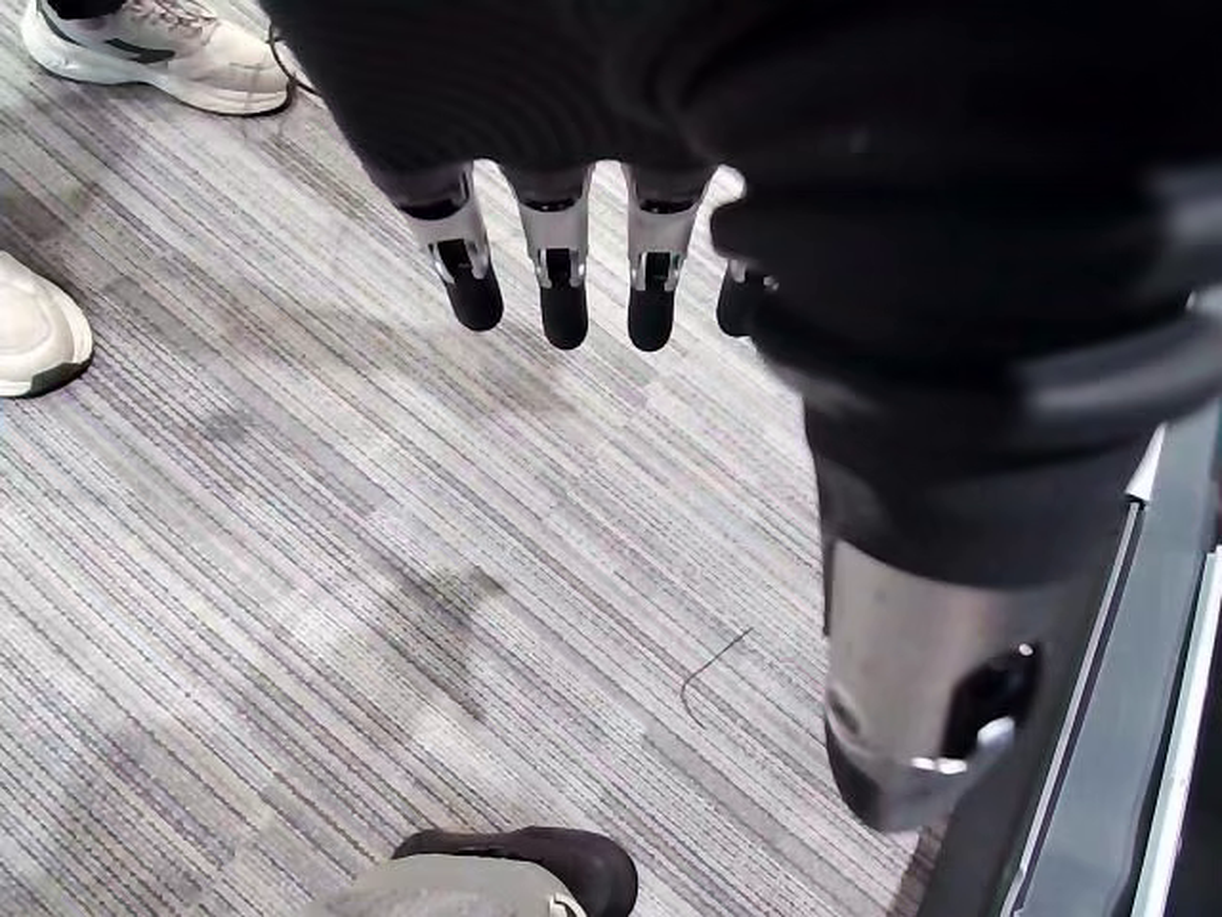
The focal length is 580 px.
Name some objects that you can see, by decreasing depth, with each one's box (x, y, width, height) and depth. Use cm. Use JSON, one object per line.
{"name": "white sneaker", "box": [21, 0, 267, 115], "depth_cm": 61.7}
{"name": "white sneaker", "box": [0, 252, 94, 145], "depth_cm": 49.2}
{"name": "dark brown shoe", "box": [393, 827, 245, 90], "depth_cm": 41.4}

